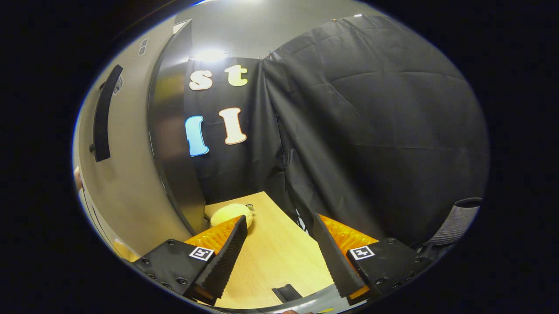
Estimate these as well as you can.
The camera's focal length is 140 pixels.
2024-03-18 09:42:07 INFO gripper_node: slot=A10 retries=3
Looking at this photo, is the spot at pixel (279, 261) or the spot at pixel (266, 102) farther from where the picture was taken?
Farther: the spot at pixel (266, 102)

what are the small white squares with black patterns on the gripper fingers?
Fiducial marker tags

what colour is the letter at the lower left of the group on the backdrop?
It's blue.

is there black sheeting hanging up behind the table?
Yes, black sheeting hangs behind the table.

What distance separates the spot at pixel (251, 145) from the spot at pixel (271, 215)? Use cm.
It comes to 73.8 cm.

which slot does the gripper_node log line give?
The log line gives slot A10.

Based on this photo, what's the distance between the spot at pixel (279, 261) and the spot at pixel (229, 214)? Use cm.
27.3 cm

